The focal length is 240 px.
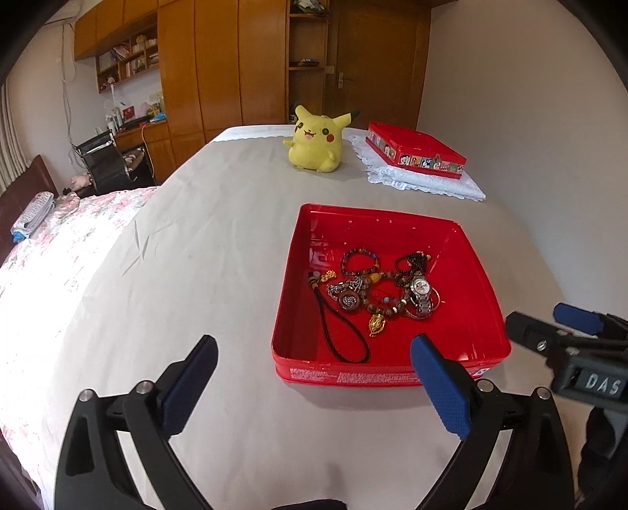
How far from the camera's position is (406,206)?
0.471 meters

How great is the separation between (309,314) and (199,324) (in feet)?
0.457

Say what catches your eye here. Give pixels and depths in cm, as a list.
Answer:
- red tray (485,290): 24.9 cm

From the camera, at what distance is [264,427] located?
196 millimetres

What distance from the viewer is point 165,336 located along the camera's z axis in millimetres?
253

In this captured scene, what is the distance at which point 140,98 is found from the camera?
5.748 feet

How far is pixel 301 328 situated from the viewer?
276 millimetres

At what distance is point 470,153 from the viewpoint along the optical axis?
4.265ft

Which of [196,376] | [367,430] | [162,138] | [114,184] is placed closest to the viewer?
[196,376]

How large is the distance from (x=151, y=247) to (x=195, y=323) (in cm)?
19.8

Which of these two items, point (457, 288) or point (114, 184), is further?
point (114, 184)

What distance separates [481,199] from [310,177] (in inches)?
19.07

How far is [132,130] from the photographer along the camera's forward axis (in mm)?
1550

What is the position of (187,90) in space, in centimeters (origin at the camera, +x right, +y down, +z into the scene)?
(-107.1, -148.4, 140.3)

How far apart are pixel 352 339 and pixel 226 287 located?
17.9 centimetres

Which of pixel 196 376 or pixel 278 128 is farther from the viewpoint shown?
pixel 278 128

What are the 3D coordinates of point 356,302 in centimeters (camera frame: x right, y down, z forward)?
(5.4, 4.5, 29.6)

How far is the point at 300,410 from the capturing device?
0.692ft
